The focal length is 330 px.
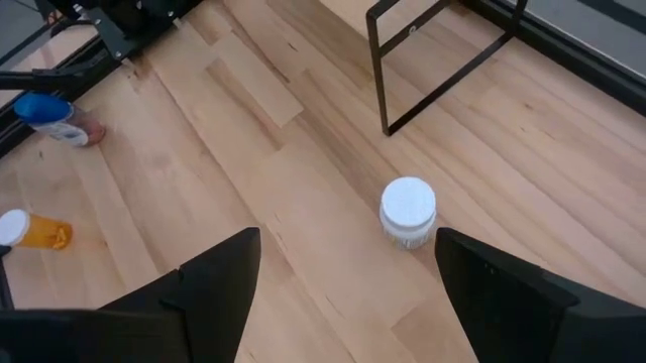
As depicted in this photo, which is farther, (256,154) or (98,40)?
(98,40)

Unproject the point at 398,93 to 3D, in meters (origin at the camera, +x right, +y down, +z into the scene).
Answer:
(0.098, -0.114, 0.414)

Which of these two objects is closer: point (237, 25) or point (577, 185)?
point (577, 185)

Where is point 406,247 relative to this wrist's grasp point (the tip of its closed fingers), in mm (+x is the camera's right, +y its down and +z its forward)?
(77, 47, 226)

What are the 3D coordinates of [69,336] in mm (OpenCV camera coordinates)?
(-27, 17, 35)

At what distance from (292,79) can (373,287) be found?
0.30 metres

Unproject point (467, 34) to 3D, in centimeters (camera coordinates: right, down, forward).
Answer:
(18.9, -19.2, 42.0)

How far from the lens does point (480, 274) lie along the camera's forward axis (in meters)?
0.08

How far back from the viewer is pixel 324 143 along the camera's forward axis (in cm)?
41.3

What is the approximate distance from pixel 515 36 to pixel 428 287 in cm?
32.3

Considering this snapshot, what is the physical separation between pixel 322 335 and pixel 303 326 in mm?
22

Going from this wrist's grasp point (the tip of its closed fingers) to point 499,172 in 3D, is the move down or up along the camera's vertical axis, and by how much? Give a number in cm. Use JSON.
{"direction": "up", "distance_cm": 3.0}

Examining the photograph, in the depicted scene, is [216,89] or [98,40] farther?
[98,40]

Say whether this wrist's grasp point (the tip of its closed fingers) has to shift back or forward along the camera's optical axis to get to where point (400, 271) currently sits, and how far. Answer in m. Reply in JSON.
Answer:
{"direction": "forward", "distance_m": 0.232}

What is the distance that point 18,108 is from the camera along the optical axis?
41.9 centimetres

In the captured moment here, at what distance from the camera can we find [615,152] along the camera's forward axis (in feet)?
1.09

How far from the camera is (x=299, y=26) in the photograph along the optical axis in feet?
1.61

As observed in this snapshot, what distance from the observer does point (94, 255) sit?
0.43m

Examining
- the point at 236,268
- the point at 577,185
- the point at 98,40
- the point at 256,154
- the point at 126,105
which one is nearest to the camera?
the point at 236,268

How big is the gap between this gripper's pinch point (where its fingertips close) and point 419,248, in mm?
259

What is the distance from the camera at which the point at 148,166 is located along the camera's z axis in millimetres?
465

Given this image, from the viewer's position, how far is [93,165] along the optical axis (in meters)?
0.49

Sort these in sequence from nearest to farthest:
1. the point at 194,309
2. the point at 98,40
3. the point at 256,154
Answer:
1. the point at 194,309
2. the point at 256,154
3. the point at 98,40

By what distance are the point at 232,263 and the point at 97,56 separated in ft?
2.08

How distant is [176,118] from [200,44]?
0.444 ft

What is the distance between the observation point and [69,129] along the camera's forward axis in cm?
46.1

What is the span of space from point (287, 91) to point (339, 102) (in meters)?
0.08
